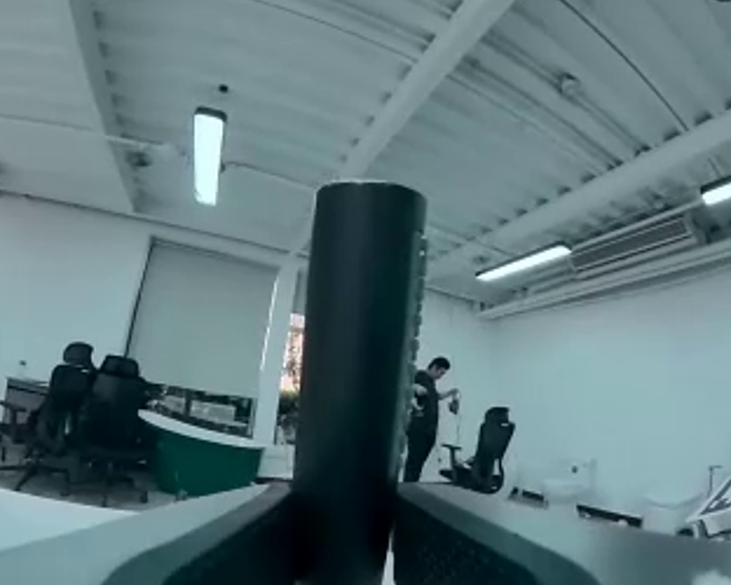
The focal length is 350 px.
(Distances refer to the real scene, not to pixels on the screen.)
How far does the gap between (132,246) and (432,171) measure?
10.299ft

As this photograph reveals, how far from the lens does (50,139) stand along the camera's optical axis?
2287 mm

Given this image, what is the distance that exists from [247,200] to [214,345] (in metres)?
1.620

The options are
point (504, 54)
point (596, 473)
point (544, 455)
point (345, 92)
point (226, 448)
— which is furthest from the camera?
point (544, 455)

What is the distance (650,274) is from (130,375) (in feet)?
15.691

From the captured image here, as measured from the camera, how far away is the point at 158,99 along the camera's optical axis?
201.9 cm

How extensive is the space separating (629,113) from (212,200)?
3.001 metres

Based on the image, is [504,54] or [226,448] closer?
[504,54]

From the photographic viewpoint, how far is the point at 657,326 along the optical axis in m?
3.087

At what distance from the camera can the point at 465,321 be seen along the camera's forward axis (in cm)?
506.1

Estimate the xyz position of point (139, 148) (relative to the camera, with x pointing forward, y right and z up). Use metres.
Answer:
(2.144, -1.586, 1.054)

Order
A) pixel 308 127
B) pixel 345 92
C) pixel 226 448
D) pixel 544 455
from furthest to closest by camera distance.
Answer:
pixel 544 455 → pixel 226 448 → pixel 308 127 → pixel 345 92

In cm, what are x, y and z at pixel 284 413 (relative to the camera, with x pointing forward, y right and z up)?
(380.6, -91.1, -137.7)

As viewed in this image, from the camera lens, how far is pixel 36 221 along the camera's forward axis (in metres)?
2.886

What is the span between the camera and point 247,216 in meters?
3.704

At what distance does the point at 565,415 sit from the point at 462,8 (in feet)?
13.446

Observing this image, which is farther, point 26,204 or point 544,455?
point 544,455

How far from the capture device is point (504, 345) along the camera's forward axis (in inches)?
192.54

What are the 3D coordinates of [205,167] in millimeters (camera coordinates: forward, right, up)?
(2231, -1092, 881)

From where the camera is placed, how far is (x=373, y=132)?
2186 mm

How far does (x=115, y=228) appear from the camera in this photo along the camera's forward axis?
10.840 feet

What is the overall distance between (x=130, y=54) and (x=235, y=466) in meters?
3.204
